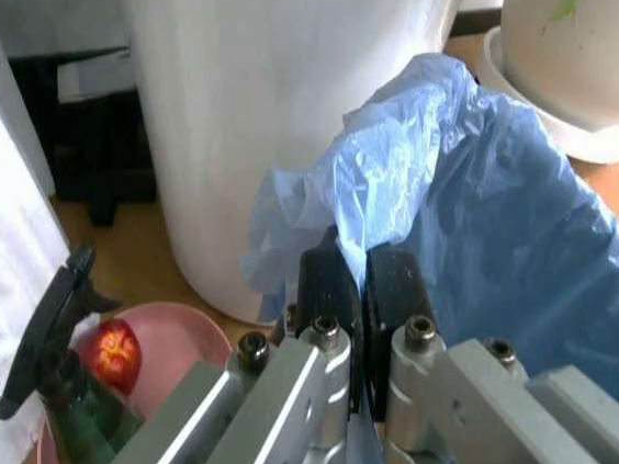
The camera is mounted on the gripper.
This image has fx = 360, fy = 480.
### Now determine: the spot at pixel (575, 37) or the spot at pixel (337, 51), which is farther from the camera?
the spot at pixel (575, 37)

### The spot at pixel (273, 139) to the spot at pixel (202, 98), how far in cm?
6.7 centimetres

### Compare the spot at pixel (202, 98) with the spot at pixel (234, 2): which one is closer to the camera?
the spot at pixel (234, 2)

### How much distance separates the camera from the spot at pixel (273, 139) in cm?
32.7 centimetres

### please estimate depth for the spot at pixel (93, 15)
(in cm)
63.2 centimetres

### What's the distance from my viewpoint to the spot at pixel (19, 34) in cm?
61.6 centimetres

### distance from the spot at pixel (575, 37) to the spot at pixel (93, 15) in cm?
86.9 centimetres

